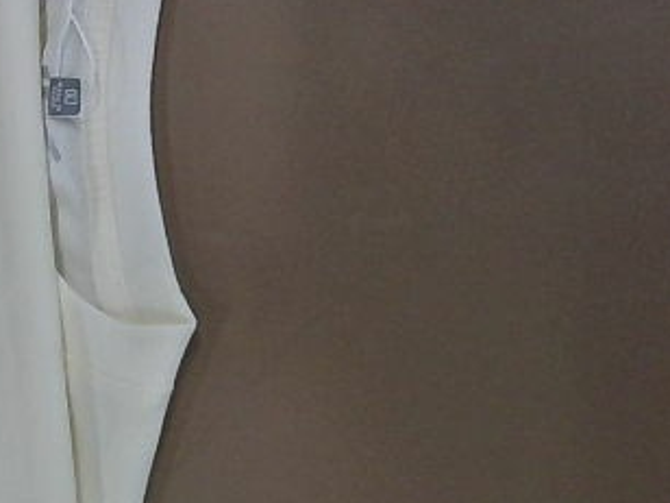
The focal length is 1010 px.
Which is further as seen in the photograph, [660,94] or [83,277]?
[83,277]

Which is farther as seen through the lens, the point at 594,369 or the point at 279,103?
the point at 279,103

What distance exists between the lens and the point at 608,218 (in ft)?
0.966

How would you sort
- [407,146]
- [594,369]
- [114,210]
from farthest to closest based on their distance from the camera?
1. [114,210]
2. [407,146]
3. [594,369]

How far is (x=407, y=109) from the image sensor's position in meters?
0.315

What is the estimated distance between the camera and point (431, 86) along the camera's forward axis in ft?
1.029

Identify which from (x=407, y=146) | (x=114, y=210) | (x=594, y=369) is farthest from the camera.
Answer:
(x=114, y=210)

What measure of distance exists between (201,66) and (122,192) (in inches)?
2.02

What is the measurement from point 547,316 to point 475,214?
0.119 feet

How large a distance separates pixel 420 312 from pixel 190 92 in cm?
10.9

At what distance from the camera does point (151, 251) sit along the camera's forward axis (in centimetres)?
33.7

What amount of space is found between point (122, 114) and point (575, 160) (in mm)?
153

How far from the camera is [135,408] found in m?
0.331

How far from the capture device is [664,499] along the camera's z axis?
0.932 ft

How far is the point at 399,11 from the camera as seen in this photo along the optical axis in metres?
0.319

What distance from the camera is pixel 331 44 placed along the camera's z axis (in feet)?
1.066

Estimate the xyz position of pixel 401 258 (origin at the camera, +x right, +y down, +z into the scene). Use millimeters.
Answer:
(20, 2, 312)

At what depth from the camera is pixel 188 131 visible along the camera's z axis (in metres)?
0.339

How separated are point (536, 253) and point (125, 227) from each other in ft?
0.450

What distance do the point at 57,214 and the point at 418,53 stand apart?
0.138 meters

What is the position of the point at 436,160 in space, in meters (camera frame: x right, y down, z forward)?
(0.031, -0.028, 0.311)

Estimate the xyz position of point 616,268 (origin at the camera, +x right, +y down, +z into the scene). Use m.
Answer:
(0.079, 0.005, 0.293)
